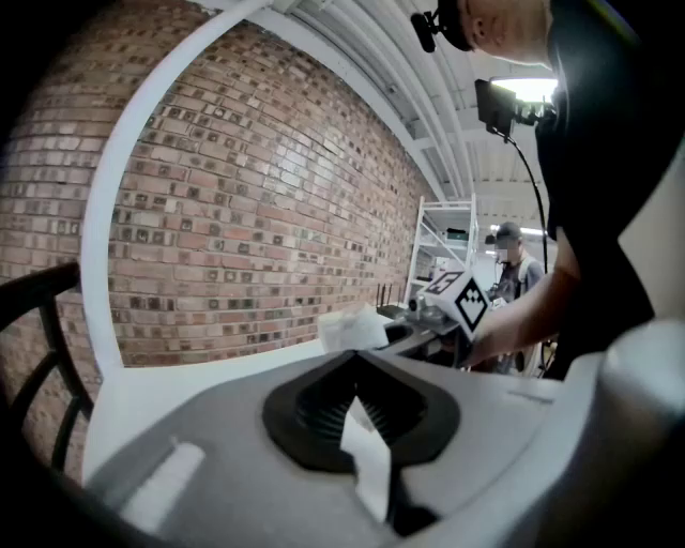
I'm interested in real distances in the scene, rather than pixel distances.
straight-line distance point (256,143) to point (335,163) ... 18.6 inches
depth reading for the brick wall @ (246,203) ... 23.5 inches
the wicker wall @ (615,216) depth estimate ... not in the image
